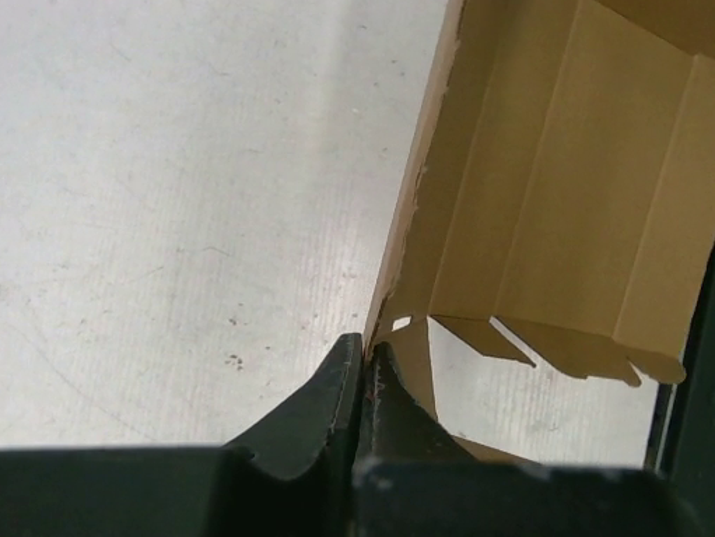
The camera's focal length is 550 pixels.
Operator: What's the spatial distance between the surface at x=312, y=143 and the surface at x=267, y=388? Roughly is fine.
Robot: 16 cm
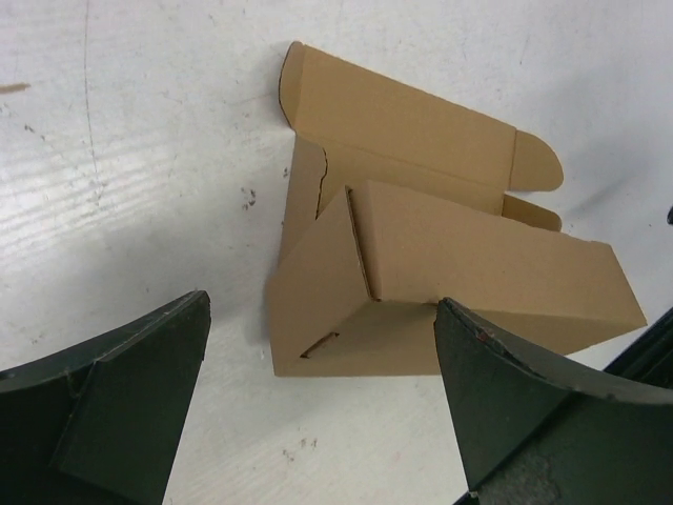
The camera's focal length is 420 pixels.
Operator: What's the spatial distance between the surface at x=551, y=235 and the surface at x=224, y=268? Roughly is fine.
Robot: 17 cm
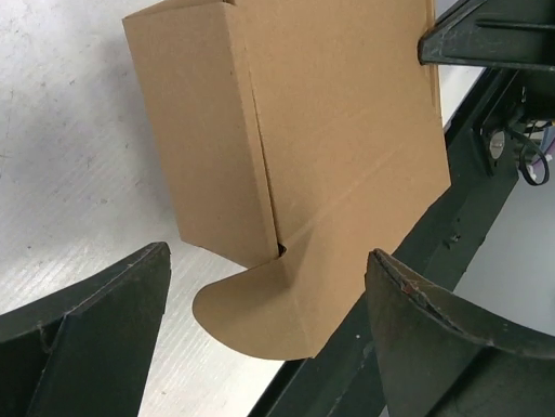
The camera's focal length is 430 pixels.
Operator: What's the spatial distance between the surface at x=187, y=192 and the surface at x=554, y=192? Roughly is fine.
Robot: 57 cm
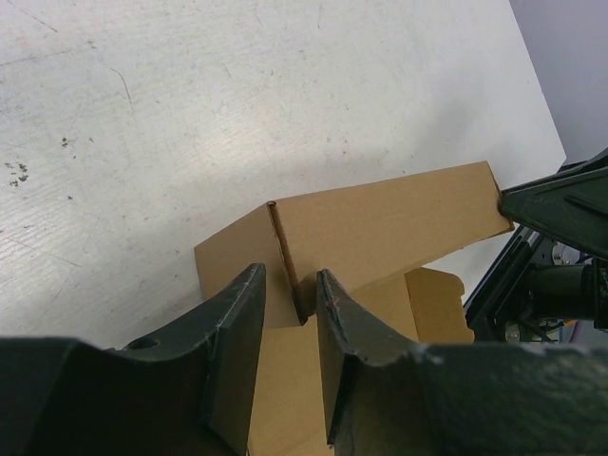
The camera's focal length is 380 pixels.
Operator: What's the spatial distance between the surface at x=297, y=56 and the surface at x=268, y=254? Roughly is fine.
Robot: 19 cm
